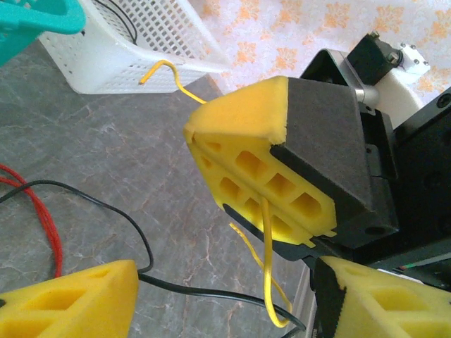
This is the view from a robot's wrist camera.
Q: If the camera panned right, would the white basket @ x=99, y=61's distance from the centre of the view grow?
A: yes
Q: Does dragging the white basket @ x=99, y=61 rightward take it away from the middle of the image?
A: no
